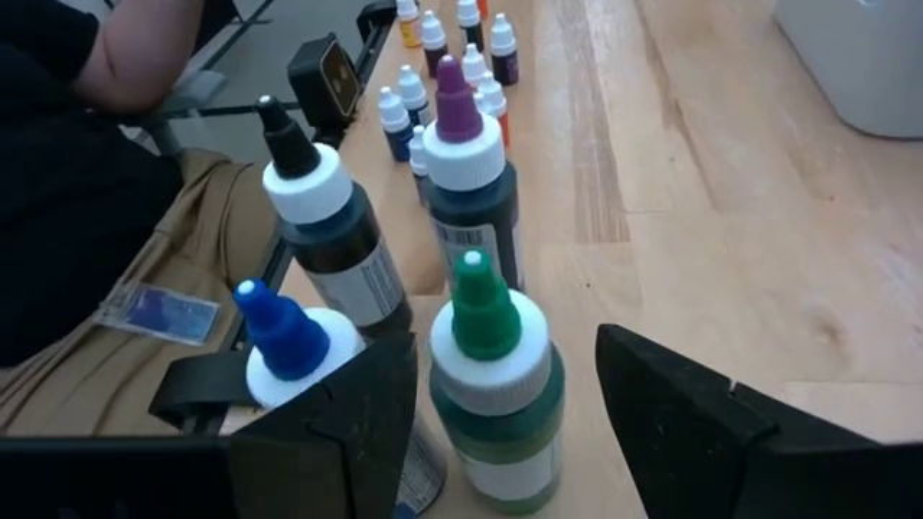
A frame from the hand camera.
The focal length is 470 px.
[INFO] the green-capped bottle at (495, 382) above/below tool axis (wrist cam): Down 5 mm.
[INFO] estimated depth of the green-capped bottle at (495, 382): 103 mm.
